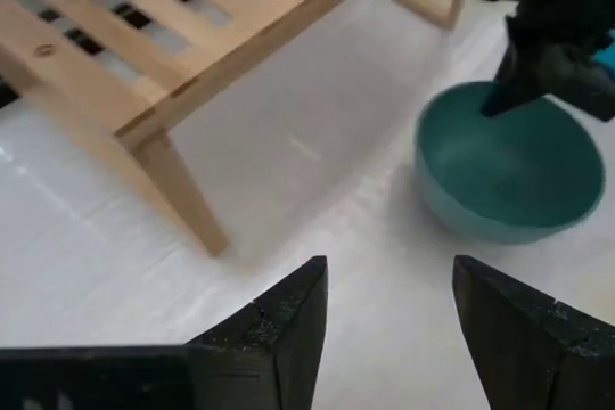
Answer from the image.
Operator: Looking at this frame, how far are the fingertips from the green bowl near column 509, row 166? [millimeters]
Robot: I estimate 274 millimetres.
